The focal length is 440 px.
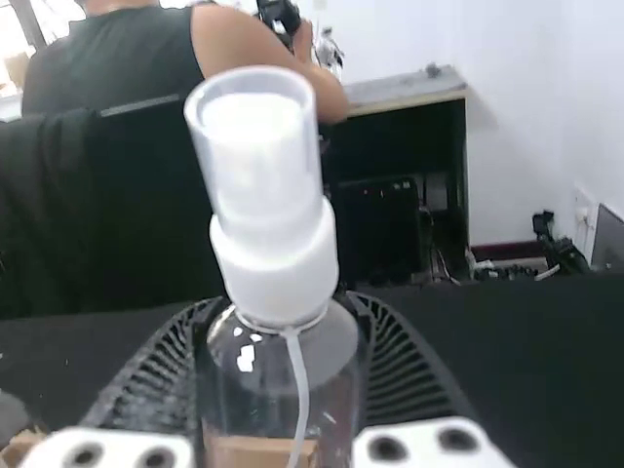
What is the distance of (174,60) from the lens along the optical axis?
51.8 centimetres

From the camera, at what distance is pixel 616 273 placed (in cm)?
28.2
